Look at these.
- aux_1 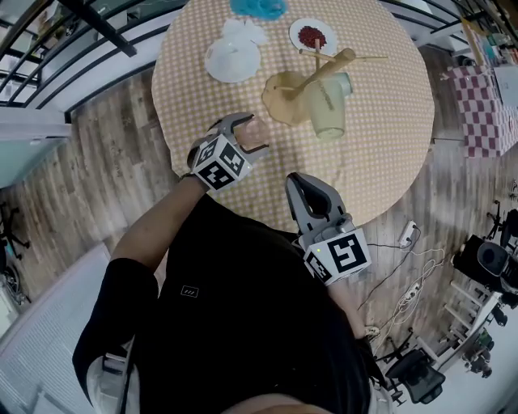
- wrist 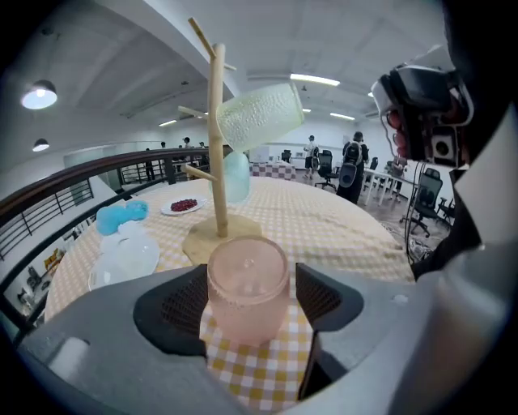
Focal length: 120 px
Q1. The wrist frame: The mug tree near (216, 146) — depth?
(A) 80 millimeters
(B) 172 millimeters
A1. (B) 172 millimeters

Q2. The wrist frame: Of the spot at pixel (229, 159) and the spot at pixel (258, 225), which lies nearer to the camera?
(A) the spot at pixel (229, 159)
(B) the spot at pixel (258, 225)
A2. (A) the spot at pixel (229, 159)

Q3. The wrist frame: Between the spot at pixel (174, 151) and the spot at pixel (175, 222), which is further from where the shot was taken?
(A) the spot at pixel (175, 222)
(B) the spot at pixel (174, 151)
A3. (B) the spot at pixel (174, 151)

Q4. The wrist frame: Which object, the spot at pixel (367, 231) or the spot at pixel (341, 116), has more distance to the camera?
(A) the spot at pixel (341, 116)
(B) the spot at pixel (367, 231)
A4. (A) the spot at pixel (341, 116)

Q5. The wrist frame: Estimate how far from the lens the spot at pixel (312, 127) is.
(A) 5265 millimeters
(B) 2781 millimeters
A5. (A) 5265 millimeters

